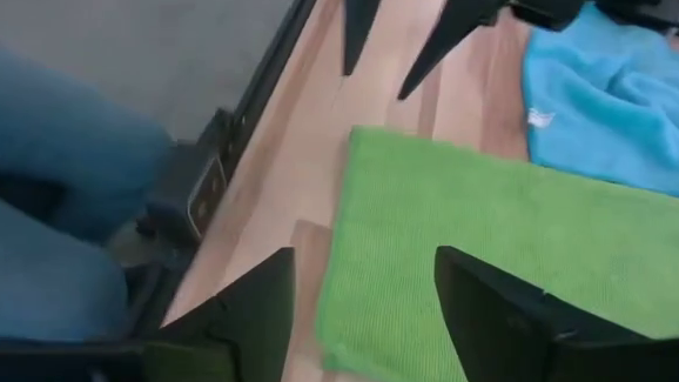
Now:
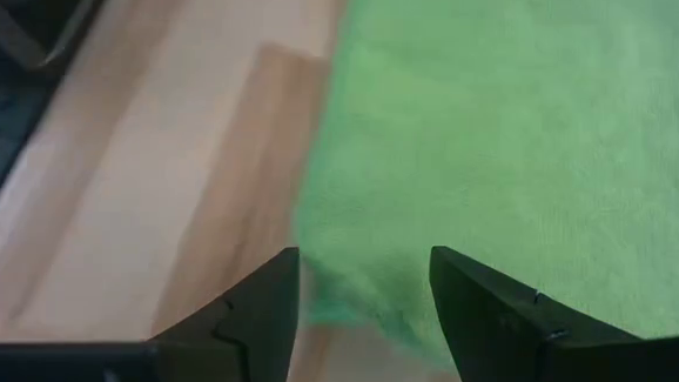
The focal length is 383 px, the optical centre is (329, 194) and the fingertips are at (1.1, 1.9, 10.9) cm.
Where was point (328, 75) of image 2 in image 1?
[332, 237]
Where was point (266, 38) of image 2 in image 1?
[299, 217]
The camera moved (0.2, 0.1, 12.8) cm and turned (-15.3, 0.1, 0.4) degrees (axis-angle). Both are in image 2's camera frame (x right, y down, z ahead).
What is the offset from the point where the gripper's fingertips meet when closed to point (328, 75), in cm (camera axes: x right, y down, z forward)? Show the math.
Match in image 1: (332, 237)
Lens distortion: small
With the camera's turn undone = (332, 237) rotated by (15.3, -0.1, -0.4) degrees = (331, 134)
Parallax in y = 134 - 75 = 59 px
Pixels from centre = 134 - 194 = -60 px
Depth = (focal length · move down - pixels from centre · move ahead) / parallax = (383 · 0.1 - (-60) · 12.8) / 59 = (38.3 - (-768)) / 59 = 806.3 / 59 = 13.7 cm
Right of the camera = (x - centre x) · depth / focal length = (328 - 329) · 13.7 / 383 = 0.0 cm
Down from the camera = (y - centre y) · depth / focal length = (75 - 194) · 13.7 / 383 = -4.3 cm
From the fingertips = (right, down, depth) - fingertips = (0.0, -4.3, 13.7) - (1.1, 1.9, 10.9) = (-1.1, -6.2, 2.8) cm
Between the fingers? no
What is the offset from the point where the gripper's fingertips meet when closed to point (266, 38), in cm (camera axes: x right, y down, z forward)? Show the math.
Match in image 1: (299, 217)
Lens distortion: small
With the camera's turn undone = (299, 217) rotated by (15.3, -0.1, -0.4) degrees = (298, 114)
Parallax in y = 114 - 38 = 76 px
Pixels from centre = 114 - 194 = -80 px
Depth = (focal length · move down - pixels from centre · move ahead) / parallax = (383 · 0.1 - (-80) · 12.8) / 76 = (38.3 - (-1024)) / 76 = 1062.3 / 76 = 14.0 cm
Right of the camera = (x - centre x) · depth / focal length = (266 - 329) · 14.0 / 383 = -2.3 cm
Down from the camera = (y - centre y) · depth / focal length = (38 - 194) · 14.0 / 383 = -5.7 cm
From the fingertips = (right, down, depth) - fingertips = (-2.3, -5.7, 14.0) - (1.1, 1.9, 10.9) = (-3.4, -7.6, 3.1) cm
Between the fingers? no
